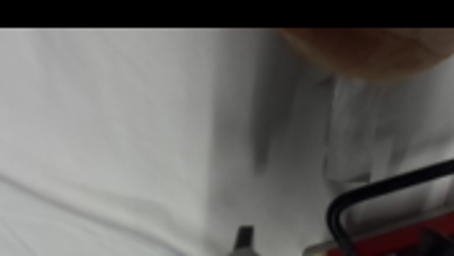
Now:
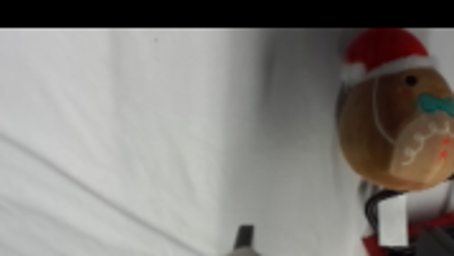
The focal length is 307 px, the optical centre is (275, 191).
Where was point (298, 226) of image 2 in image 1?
[198, 148]
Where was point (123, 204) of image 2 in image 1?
out of view
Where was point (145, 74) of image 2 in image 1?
out of view
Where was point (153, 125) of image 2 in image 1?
out of view
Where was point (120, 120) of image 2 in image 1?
out of view
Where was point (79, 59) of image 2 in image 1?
out of view
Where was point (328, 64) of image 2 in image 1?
out of view
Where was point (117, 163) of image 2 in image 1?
out of view
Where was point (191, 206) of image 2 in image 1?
out of view
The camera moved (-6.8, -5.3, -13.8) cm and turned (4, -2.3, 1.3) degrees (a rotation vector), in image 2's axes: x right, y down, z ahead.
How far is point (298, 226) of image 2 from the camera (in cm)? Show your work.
Match in image 1: (198, 148)
Lens distortion: small
With the camera's turn undone = (198, 148) rotated by (-4, 2.3, -1.3) degrees = (211, 172)
Shift in x = 211 - 298 = -87 px
Pixels from centre = 211 - 275 = -64 px
Depth = (focal length × move right - pixels from centre × move ahead) / shift = (307 × (-6.8) - (-64) × (-13.8)) / (-87) = (-2087.6 - 883.2) / (-87) = -2970.8 / (-87) = 34.1 cm
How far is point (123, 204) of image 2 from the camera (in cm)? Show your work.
Match in image 1: out of view, so can't triangulate
Depth by eye ≈ 32.6 cm
